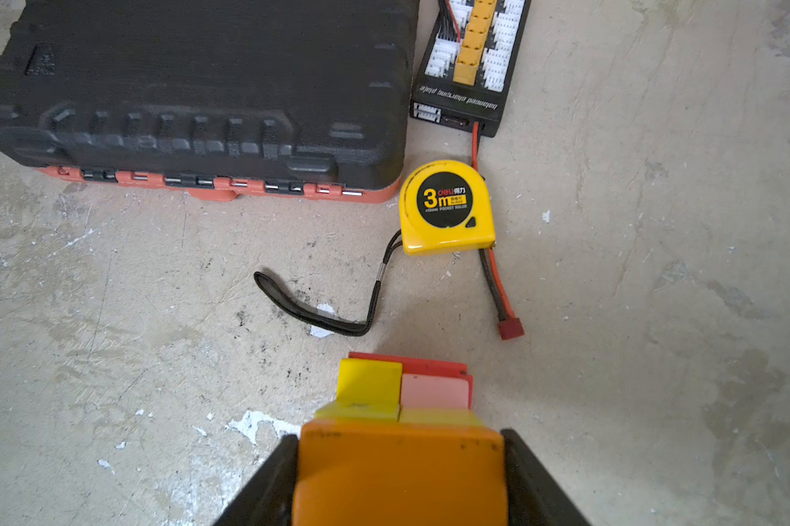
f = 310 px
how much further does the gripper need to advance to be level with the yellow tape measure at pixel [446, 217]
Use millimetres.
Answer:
124 mm
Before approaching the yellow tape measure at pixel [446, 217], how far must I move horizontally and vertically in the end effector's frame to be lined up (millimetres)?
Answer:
right 34 mm, then up 30 mm
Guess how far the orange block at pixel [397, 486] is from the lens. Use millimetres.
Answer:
82 mm
